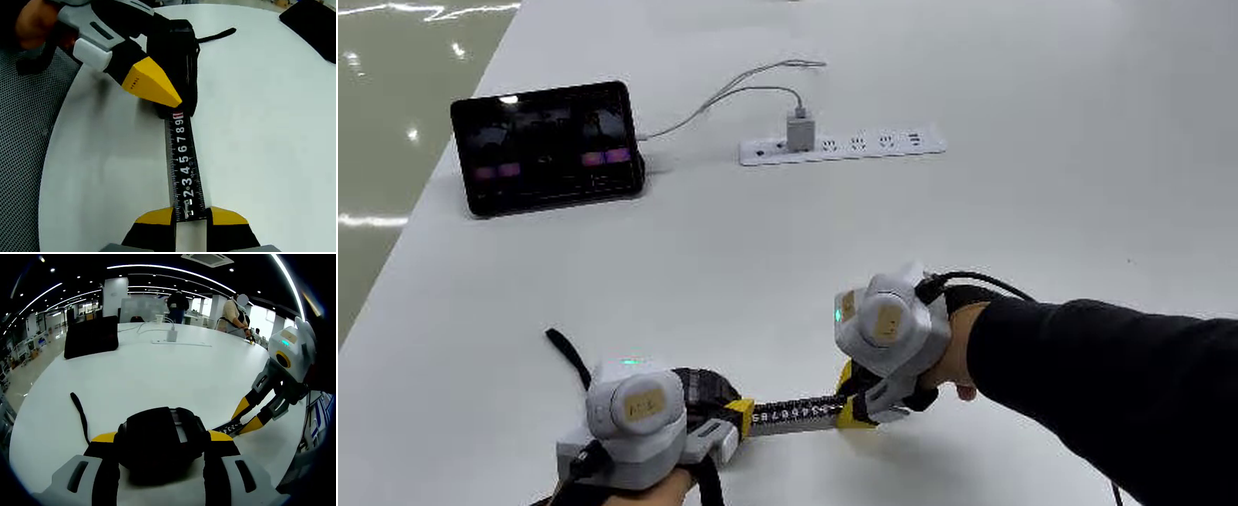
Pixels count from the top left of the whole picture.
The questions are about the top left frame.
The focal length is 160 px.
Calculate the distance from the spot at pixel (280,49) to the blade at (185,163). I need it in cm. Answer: About 27.2 centimetres, straight-line.
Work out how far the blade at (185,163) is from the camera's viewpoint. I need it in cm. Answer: I'd estimate 12.4 centimetres.
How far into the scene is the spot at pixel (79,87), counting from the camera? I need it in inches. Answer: The camera is 9.4 inches from the spot at pixel (79,87).
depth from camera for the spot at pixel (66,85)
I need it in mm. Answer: The depth is 257 millimetres.
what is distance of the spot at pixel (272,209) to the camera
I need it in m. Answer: Around 0.109 metres.
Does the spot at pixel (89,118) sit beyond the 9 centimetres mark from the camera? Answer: Yes.
